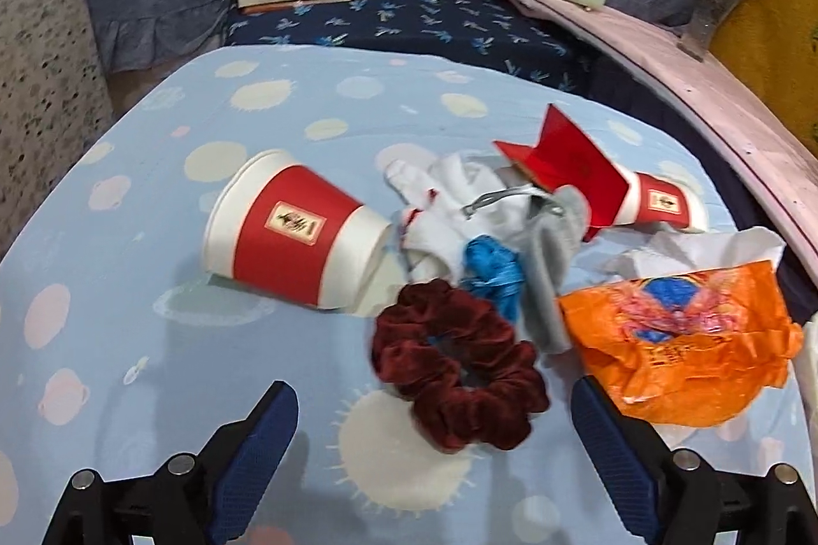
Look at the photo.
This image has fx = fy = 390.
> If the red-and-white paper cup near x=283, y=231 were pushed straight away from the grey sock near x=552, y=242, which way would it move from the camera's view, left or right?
left
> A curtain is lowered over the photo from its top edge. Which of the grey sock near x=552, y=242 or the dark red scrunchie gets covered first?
the grey sock
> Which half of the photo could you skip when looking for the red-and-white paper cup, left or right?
right
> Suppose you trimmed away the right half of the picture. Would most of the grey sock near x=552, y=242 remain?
no
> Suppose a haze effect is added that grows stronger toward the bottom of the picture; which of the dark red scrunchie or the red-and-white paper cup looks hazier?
the dark red scrunchie
